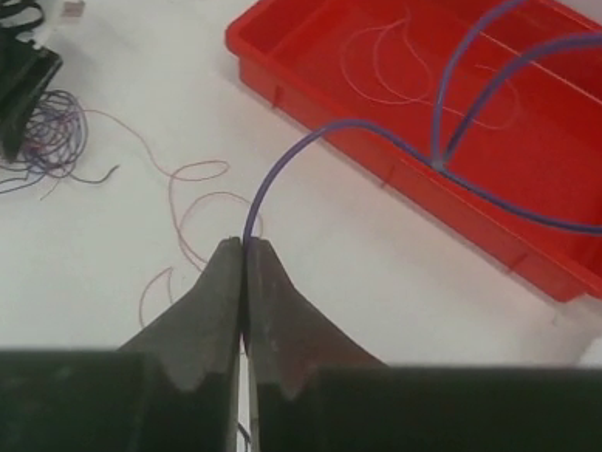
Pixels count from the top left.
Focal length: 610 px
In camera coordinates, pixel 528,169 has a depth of 26 inches.
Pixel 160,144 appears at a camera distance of 24 inches.
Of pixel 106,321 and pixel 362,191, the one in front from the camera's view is pixel 106,321.
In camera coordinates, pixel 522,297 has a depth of 24 inches.
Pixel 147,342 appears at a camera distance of 3 inches.
